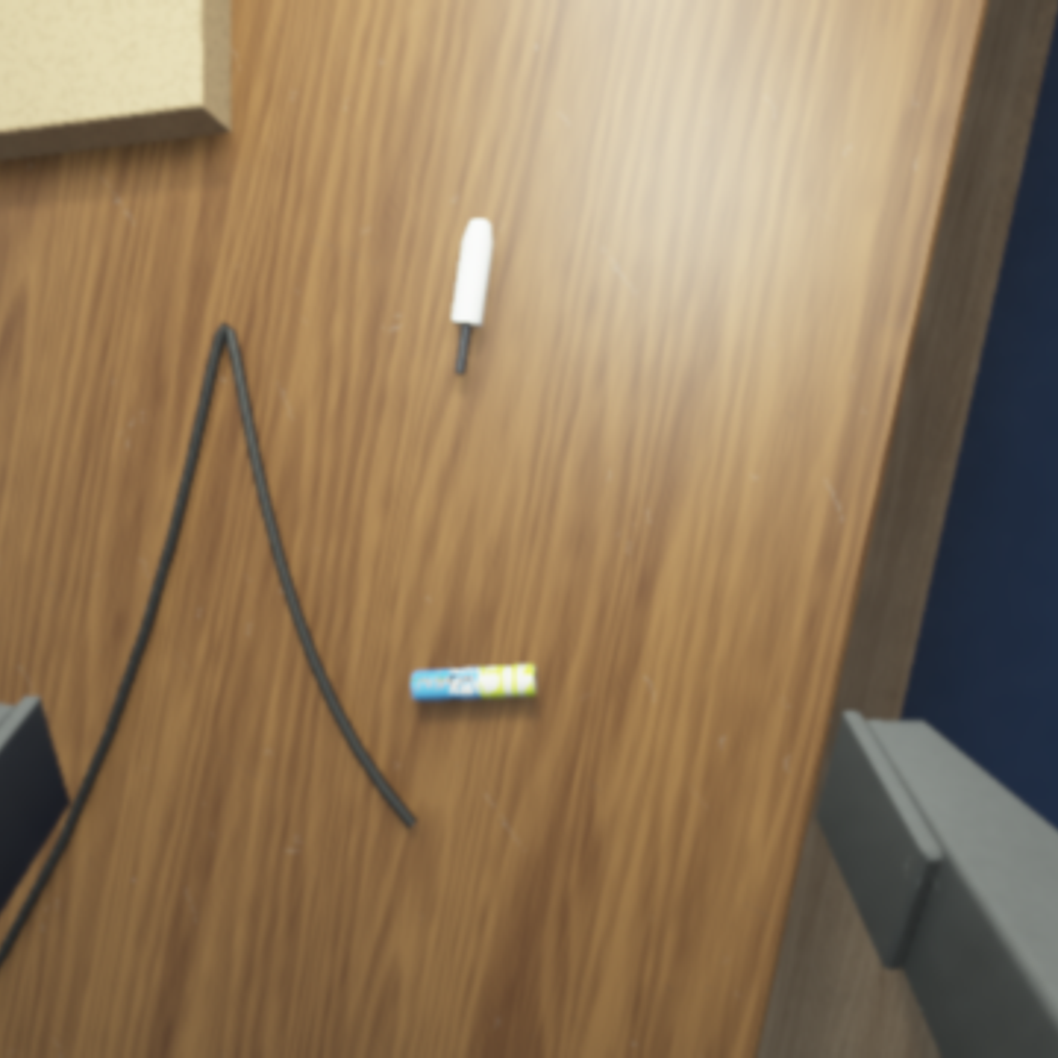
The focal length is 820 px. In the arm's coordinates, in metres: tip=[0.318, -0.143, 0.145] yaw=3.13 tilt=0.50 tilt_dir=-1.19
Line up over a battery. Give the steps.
Battery: at (474, 683)
Going straight down, the gripper lands at: (607, 588)
Gap right in the picture: about -0.045 m
Gap up in the picture: about -0.034 m
Picture right, in the arm's axes = (cos(yaw), sin(yaw)) = (cos(3.13), sin(3.13)) = (-1.000, 0.012)
Picture up, in the arm's axes = (-sin(yaw), cos(yaw)) = (-0.012, -1.000)
Move = gap right * picture right + gap up * picture up = -0.045 * (-1.000, 0.012) + (-0.034) * (-0.012, -1.000) = (0.045, 0.033) m
New position = tip + move = (0.318, -0.143) + (0.045, 0.033) = (0.363, -0.110) m
Length of the move = sqrt(0.045^2 + 0.033^2) = 0.056 m
Lined up to begin with (within 0.02 m)? 0.056 >= 0.02, so no
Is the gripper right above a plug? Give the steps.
Plug: at (471, 286)
Going straight down, the gripper lands at: (607, 588)
Gap right in the picture: about -0.047 m
Gap up in the picture: about 0.104 m
Picture right, in the arm's axes = (cos(yaw), sin(yaw)) = (cos(3.13), sin(3.13)) = (-1.000, 0.012)
Picture up, in the arm's axes = (-sin(yaw), cos(yaw)) = (-0.012, -1.000)
Move = gap right * picture right + gap up * picture up = -0.047 * (-1.000, 0.012) + 0.104 * (-0.012, -1.000) = (0.046, -0.105) m
New position = tip + move = (0.318, -0.143) + (0.046, -0.105) = (0.364, -0.248) m
Length of the move = sqrt(0.046^2 + (-0.105)^2) = 0.115 m
Lined up (within 0.02 m)? 0.115 >= 0.02, so no
